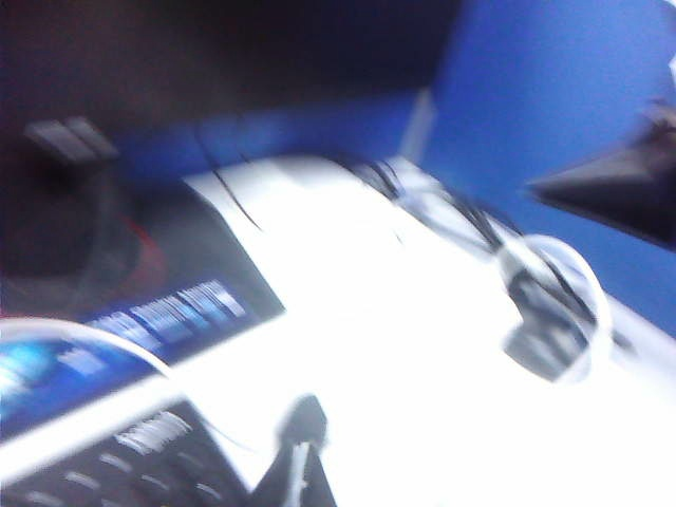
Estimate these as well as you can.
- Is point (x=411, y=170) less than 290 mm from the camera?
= No
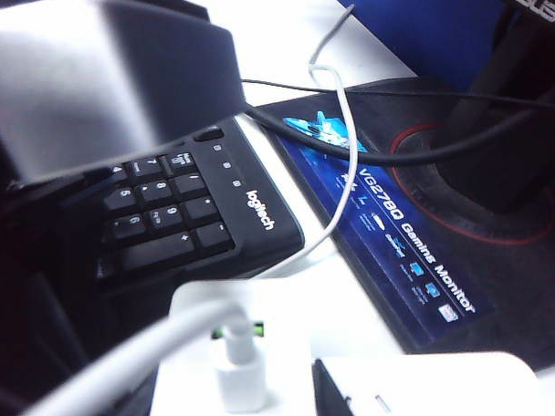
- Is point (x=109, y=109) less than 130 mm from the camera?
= Yes
